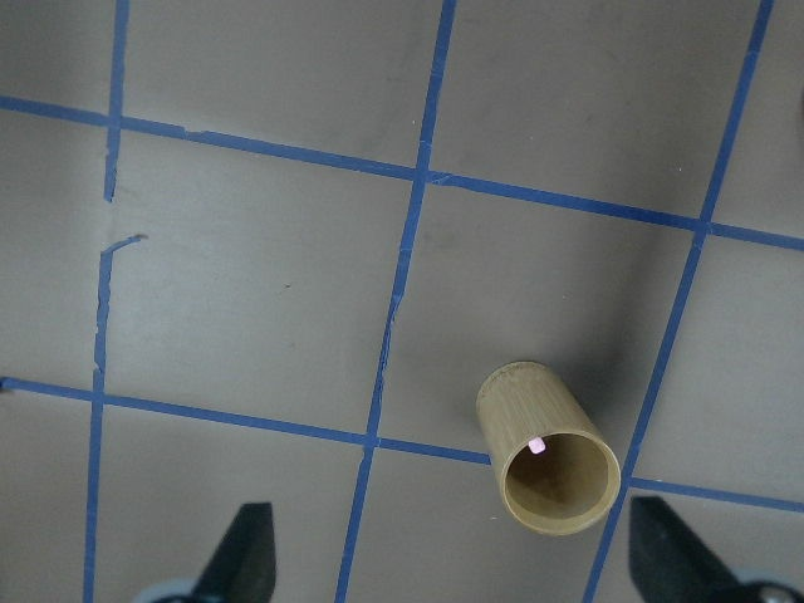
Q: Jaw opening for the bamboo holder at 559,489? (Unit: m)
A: Close to 0.08 m.
